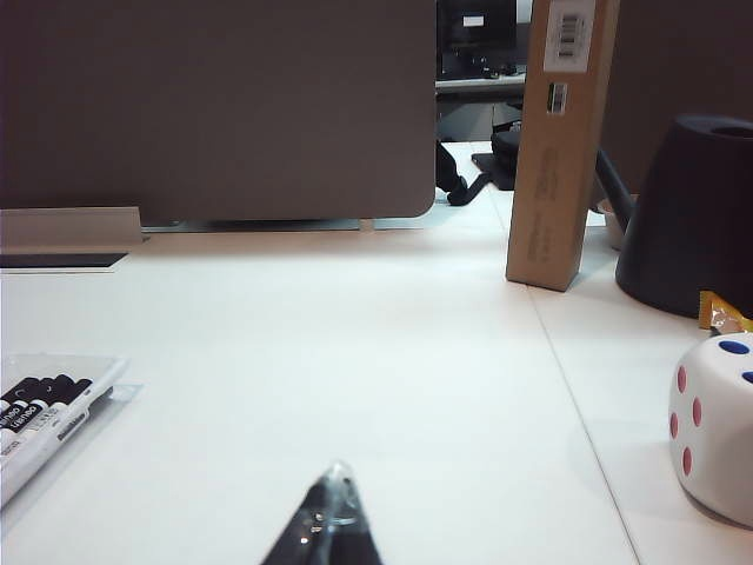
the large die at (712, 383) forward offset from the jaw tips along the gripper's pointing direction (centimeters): 15.6
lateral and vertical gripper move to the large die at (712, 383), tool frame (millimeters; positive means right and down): 180, 114
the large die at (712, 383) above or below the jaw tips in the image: above
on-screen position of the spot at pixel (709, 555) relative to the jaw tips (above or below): below
